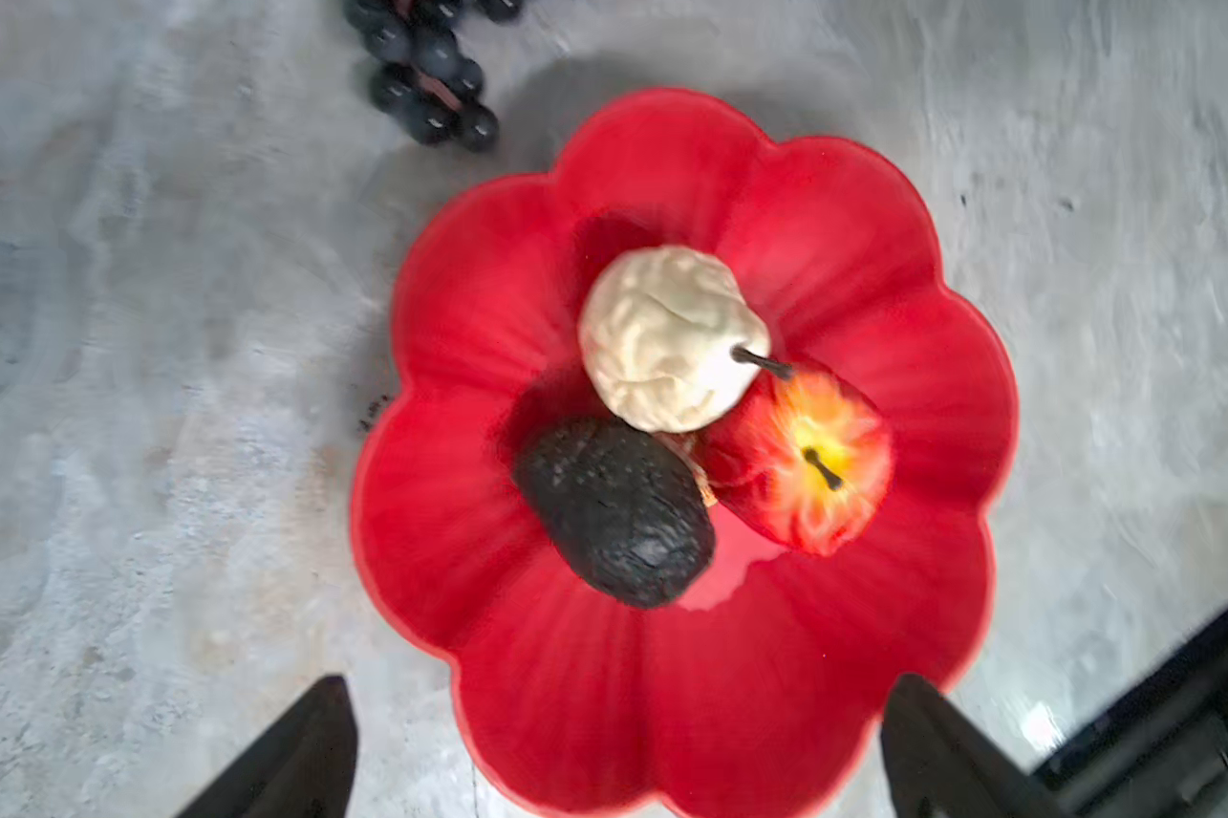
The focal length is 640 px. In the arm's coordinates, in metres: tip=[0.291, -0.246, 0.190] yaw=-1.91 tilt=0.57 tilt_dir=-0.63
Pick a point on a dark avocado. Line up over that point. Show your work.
Dark avocado: pixel (609, 489)
Spot straight below the gripper: (550, 506)
Gap right in the picture ≈ 0.020 m
Gap up in the picture ≈ 0.007 m
Picture right, in the arm's axes = (cos(yaw), sin(yaw)) = (cos(-1.91), sin(-1.91)) = (-0.333, -0.943)
Picture up, in the arm's axes = (-sin(yaw), cos(yaw)) = (0.943, -0.333)
Move = gap right × picture right + gap up × picture up = 0.020 × (-0.333, -0.943) + 0.007 × (0.943, -0.333) = (0.000, -0.021) m
Target = tip + move = (0.291, -0.246) + (0.000, -0.021) = (0.291, -0.267) m
Distance to move = √(0.000² + (-0.021)²) = 0.021 m
Already lined up (within 0.02 m)? 0.021 ≥ 0.02, so no
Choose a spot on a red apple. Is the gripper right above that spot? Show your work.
Red apple: pixel (800, 449)
Spot straight below the gripper: (550, 506)
Gap right in the picture ≈ 0.085 m
Gap up in the picture ≈ 0.020 m
Picture right, in the arm's axes = (cos(yaw), sin(yaw)) = (cos(-1.91), sin(-1.91)) = (-0.333, -0.943)
Picture up, in the arm's axes = (-sin(yaw), cos(yaw)) = (0.943, -0.333)
Move = gap right × picture right + gap up × picture up = 0.085 × (-0.333, -0.943) + 0.020 × (0.943, -0.333) = (-0.009, -0.087) m
Target = tip + move = (0.291, -0.246) + (-0.009, -0.087) = (0.282, -0.333) m
Distance to move = √((-0.009)² + (-0.087)²) = 0.087 m
Lined up (within 0.02 m)? 0.087 ≥ 0.02, so no
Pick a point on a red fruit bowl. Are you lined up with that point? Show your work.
Red fruit bowl: pixel (711, 704)
Spot straight below the gripper: (550, 506)
Gap right in the picture ≈ 0.066 m
Gap up in the picture ≈ -0.079 m
Picture right, in the arm's axes = (cos(yaw), sin(yaw)) = (cos(-1.91), sin(-1.91)) = (-0.333, -0.943)
Picture up, in the arm's axes = (-sin(yaw), cos(yaw)) = (0.943, -0.333)
Move = gap right × picture right + gap up × picture up = 0.066 × (-0.333, -0.943) + (-0.079) × (0.943, -0.333) = (-0.096, -0.036) m
Target = tip + move = (0.291, -0.246) + (-0.096, -0.036) = (0.195, -0.282) m
Distance to move = √((-0.096)² + (-0.036)²) = 0.103 m
Lined up (within 0.02 m)? 0.103 ≥ 0.02, so no
